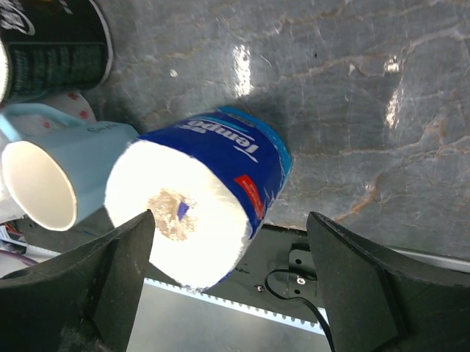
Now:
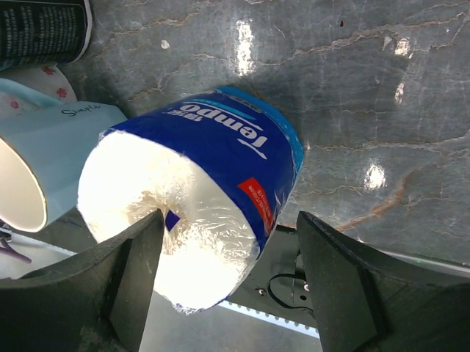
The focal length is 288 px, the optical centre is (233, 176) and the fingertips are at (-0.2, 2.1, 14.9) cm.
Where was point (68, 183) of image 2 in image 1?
[94, 188]
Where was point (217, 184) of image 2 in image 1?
[218, 178]
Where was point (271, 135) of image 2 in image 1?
[262, 144]
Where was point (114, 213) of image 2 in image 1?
[136, 207]
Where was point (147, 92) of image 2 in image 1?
[157, 112]
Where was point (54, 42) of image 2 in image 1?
[82, 73]
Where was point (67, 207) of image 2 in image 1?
[92, 208]
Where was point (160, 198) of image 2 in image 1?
[174, 192]
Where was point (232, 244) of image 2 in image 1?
[231, 226]
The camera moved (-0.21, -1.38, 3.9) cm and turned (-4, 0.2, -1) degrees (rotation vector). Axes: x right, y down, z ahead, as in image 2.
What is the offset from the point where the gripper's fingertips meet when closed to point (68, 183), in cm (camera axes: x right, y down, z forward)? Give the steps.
Same point in image 1: (94, 188)
Lens distortion: small
Without the rotation = (94, 188) rotated by (4, -0.2, 1) degrees = (93, 165)
Parallax in x = 93 − 68 = 25 px
Pixels from centre = 93 − 233 = -140 px
Depth = (focal length × move right − pixels from centre × move ahead) / parallax = (288 × (-0.21) − (-140) × 3.9) / 25 = (-60.48 − (-546)) / 25 = 485.52 / 25 = 19.4 cm
Right of the camera = (x − centre x) × depth / focal length = (68 − 233) × 19.4 / 288 = -11.1 cm
Down from the camera = (y − centre y) × depth / focal length = (183 − 176) × 19.4 / 288 = 0.5 cm
Offset = (right, down, depth) − fingertips = (-11.1, 0.5, 19.4) − (-0.2, 2.1, 14.9) = (-10.9, -1.6, 4.5) cm
Between the fingers? no
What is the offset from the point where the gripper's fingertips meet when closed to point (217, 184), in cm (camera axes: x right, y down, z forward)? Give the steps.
Same point in image 1: (218, 178)
Lens distortion: small
Without the rotation = (218, 178) rotated by (4, -0.2, 1) degrees = (217, 158)
Parallax in y = 158 − 184 = -26 px
Pixels from centre = 158 − 176 = -18 px
Depth = (focal length × move down − pixels from centre × move ahead) / parallax = (288 × (-1.38) − (-18) × 3.9) / (-26) = (-397.44 − (-70.2)) / (-26) = -327.24 / (-26) = 12.6 cm
Right of the camera = (x − centre x) × depth / focal length = (217 − 233) × 12.6 / 288 = -0.7 cm
Down from the camera = (y − centre y) × depth / focal length = (184 − 176) × 12.6 / 288 = 0.3 cm
Offset = (right, down, depth) − fingertips = (-0.7, 0.3, 12.6) − (-0.2, 2.1, 14.9) = (-0.5, -1.8, -2.3) cm
Between the fingers? no
